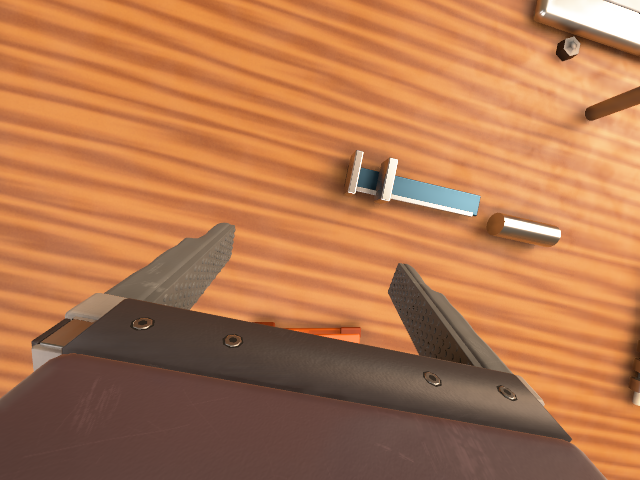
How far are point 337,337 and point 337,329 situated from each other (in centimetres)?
1.3

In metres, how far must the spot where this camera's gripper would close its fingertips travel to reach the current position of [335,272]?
0.159

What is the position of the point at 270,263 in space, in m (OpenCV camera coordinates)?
(-0.060, 0.028, 0.330)

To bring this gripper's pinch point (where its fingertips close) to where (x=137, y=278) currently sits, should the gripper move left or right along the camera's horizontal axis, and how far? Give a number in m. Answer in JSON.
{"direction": "left", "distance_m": 0.061}

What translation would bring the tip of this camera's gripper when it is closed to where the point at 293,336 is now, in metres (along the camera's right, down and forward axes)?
(-0.004, 0.011, -0.114)

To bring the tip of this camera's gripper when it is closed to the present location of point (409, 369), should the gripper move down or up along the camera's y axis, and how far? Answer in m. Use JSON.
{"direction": "down", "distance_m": 0.020}

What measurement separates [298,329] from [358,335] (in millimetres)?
73

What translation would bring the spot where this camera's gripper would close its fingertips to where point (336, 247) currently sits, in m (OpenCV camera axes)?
(0.024, -0.004, 0.154)

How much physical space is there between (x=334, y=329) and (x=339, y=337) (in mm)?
13

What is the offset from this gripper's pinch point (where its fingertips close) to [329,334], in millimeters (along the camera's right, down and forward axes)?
(15, 99, 140)

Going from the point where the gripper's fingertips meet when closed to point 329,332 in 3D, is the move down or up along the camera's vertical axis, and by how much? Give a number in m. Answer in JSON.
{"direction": "down", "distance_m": 0.100}

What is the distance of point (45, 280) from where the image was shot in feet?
0.986

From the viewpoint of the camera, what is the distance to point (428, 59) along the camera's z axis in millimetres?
345

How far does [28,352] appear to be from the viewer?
301 millimetres

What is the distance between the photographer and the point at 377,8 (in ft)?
1.097

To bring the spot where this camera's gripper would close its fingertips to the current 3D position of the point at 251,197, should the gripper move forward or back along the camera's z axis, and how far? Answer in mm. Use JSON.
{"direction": "forward", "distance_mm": 139}

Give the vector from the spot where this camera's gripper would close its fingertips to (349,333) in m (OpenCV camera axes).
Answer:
(0.039, 0.100, 0.147)

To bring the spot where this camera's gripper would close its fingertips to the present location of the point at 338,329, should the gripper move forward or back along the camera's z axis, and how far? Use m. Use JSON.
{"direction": "forward", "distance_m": 0.152}

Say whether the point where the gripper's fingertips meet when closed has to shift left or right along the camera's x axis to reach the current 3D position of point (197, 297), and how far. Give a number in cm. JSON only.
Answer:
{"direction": "left", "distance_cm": 5.5}

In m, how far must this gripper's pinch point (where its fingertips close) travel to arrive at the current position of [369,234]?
0.173
